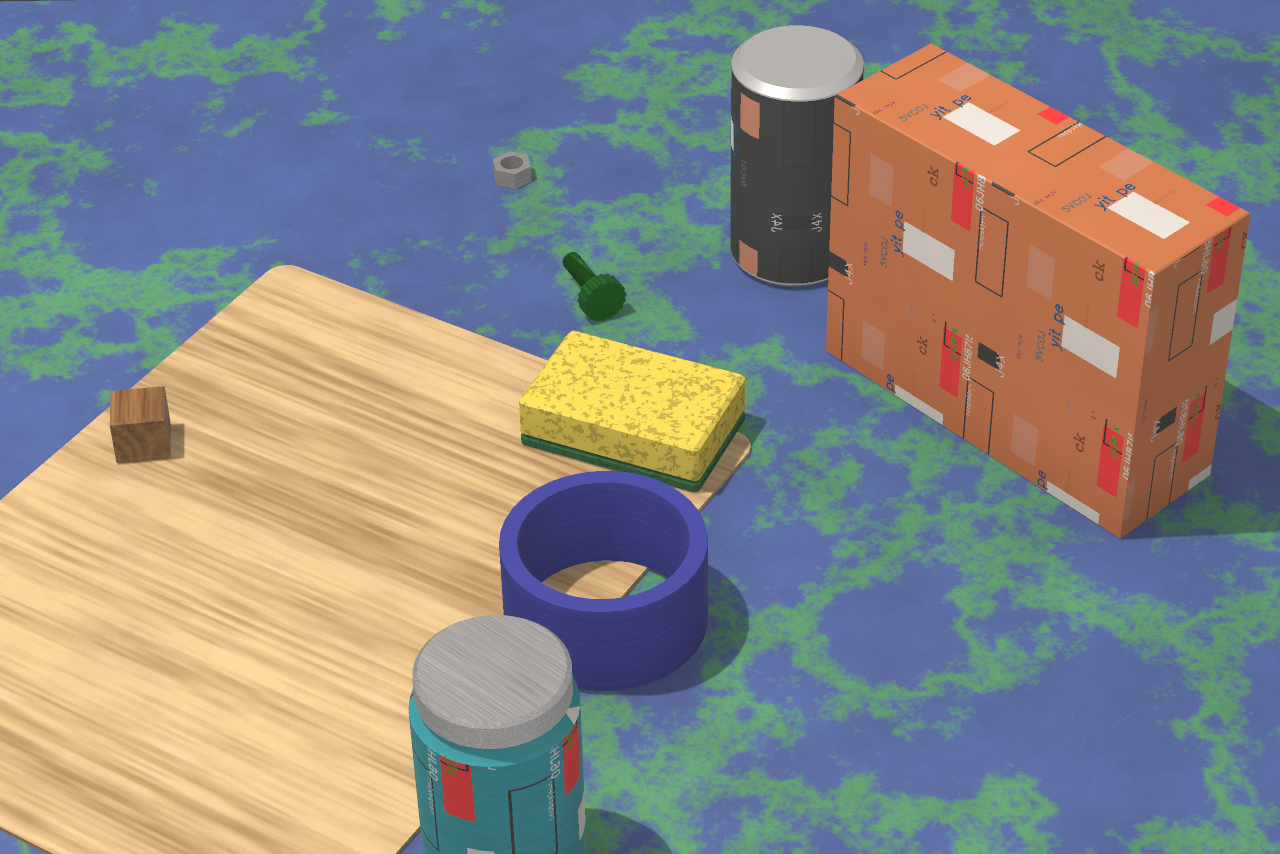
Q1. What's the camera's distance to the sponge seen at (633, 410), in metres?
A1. 1.32 meters.

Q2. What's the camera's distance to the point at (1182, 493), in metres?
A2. 1.31 meters.

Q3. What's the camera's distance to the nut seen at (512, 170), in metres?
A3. 1.51 meters.

